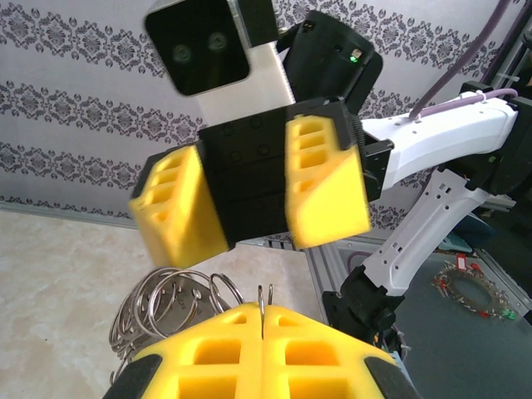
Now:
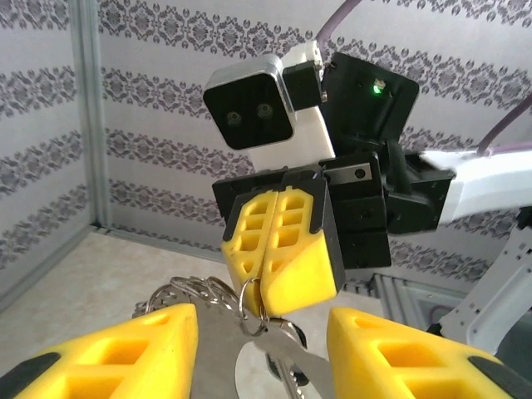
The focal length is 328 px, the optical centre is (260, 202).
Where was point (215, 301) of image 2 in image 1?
moved
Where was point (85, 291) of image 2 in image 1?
out of view
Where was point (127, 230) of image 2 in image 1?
[21, 202]
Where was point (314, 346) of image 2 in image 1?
hidden
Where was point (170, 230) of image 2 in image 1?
[76, 199]
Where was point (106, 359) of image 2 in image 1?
on the gripper
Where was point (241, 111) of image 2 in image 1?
moved
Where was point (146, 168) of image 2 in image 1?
[37, 126]
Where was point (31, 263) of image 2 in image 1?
out of view
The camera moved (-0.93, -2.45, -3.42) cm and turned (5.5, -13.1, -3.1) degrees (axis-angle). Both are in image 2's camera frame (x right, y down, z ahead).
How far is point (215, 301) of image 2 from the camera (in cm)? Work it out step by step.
In image 1: it moved, so can't triangulate
Depth ≈ 12.9 cm
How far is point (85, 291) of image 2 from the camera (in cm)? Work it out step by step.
In image 1: out of view, so can't triangulate
Depth ≈ 63.4 cm
